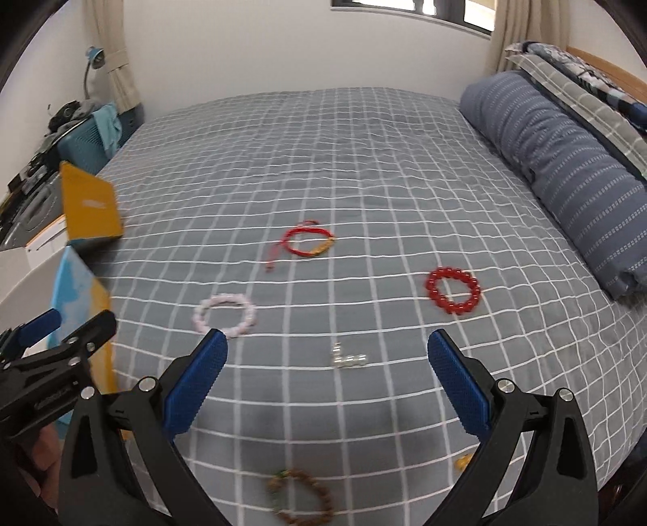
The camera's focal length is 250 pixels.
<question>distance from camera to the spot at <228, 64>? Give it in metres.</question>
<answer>Approximately 0.740 metres.</answer>
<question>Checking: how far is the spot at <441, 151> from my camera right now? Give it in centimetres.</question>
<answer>Its depth is about 58.1 centimetres.</answer>
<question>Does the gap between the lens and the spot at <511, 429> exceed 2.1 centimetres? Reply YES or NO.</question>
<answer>YES.</answer>
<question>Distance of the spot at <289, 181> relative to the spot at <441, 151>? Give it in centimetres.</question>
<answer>~42.3 centimetres</answer>
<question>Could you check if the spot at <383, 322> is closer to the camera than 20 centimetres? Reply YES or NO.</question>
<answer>NO.</answer>
